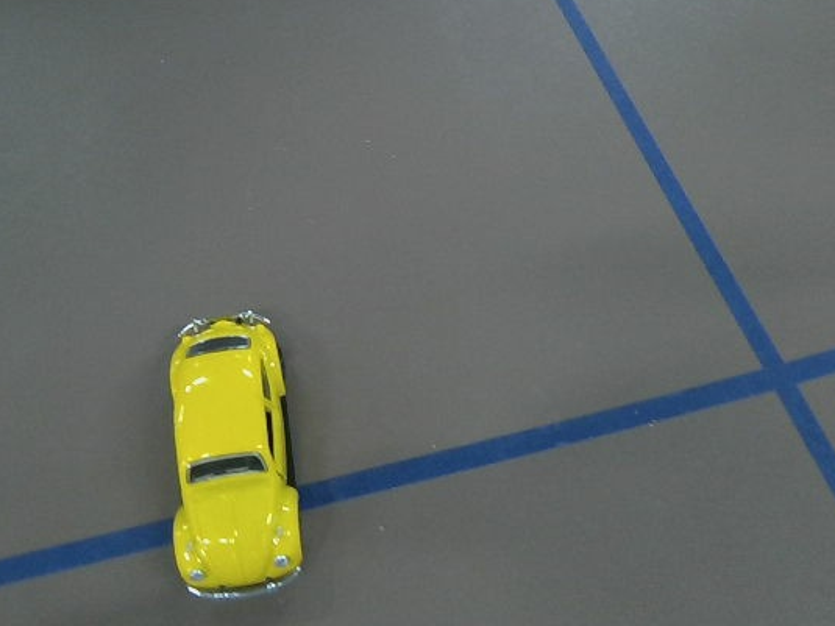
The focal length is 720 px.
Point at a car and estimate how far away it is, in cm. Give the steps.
Location: (238, 533)
Edges: (219, 319), (241, 595)
Span in pixels = √((241 - 219)² + (595 - 319)²) = 277 px
True span ≈ 11.1 cm
Distance from the camera = focal length · true span / span in pixels = 720 · 11.1 / 277 = 28.9 cm
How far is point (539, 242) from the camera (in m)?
0.351
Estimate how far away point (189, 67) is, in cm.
42.1
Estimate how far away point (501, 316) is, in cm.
33.3
